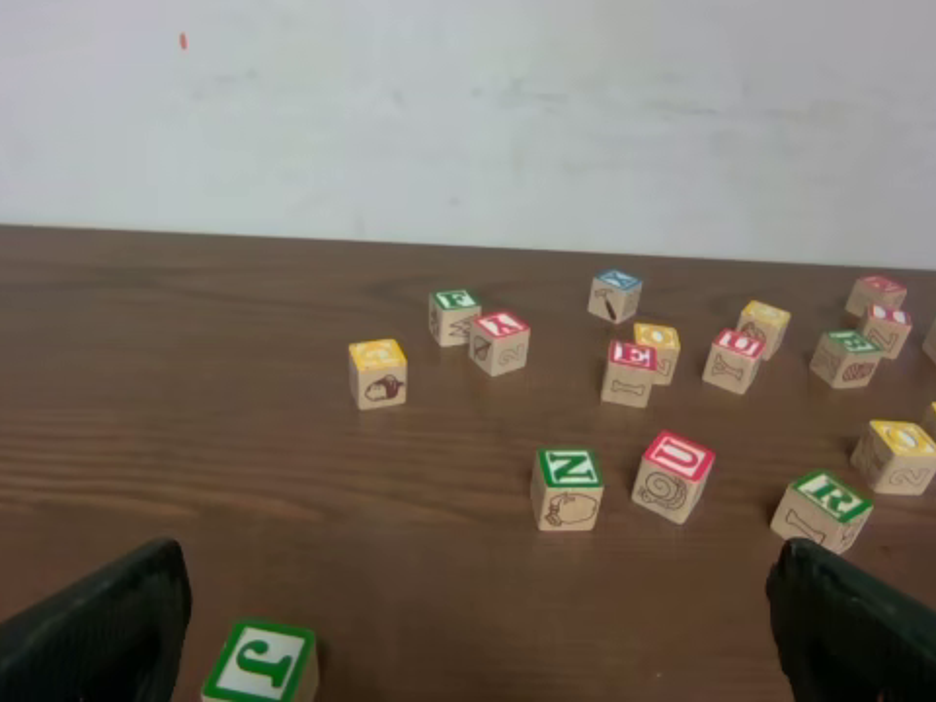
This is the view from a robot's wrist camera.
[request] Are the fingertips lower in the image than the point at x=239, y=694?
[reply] no
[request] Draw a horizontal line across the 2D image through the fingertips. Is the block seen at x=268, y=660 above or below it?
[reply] below
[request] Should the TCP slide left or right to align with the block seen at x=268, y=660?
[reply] left
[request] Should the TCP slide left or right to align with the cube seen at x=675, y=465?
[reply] right
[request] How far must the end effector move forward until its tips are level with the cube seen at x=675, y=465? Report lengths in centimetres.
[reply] 19.2
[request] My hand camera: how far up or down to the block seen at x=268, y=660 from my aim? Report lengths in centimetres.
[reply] down 12.0
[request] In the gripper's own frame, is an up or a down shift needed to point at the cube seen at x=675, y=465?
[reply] down
